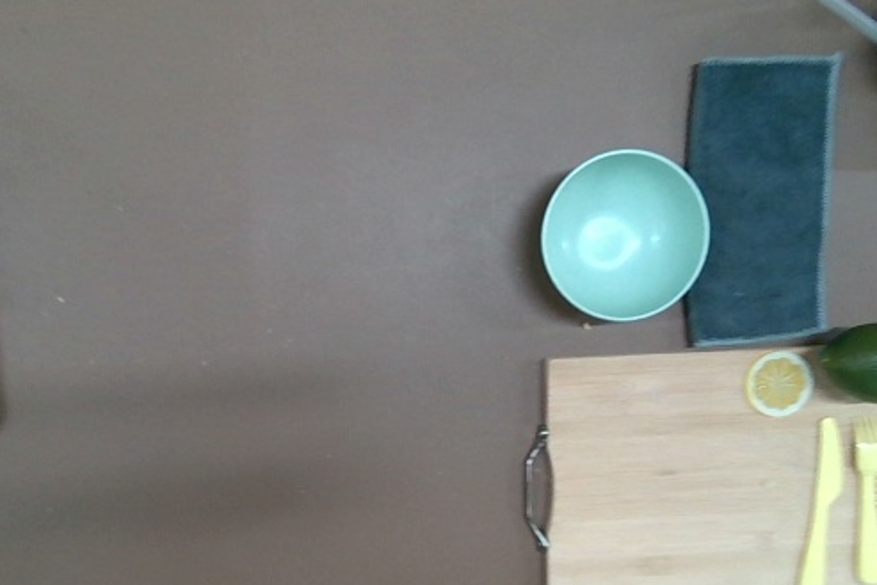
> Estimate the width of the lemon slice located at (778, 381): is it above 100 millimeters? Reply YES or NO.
NO
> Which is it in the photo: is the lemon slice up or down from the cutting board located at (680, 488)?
up
